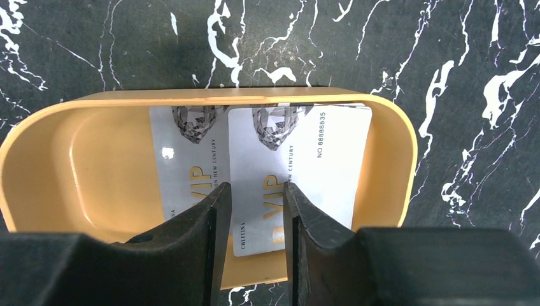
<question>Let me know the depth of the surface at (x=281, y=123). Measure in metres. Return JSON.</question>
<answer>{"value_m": 0.14}</answer>
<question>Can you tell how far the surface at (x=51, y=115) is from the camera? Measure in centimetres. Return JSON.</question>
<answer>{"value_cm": 10}</answer>
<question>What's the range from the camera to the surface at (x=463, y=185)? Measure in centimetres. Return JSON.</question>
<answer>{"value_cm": 22}</answer>
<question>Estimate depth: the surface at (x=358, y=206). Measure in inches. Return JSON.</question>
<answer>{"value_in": 7}</answer>
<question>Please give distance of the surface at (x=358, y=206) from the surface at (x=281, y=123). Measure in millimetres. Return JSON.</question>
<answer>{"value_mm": 87}</answer>
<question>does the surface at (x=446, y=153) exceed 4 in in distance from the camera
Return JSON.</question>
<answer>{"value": true}</answer>
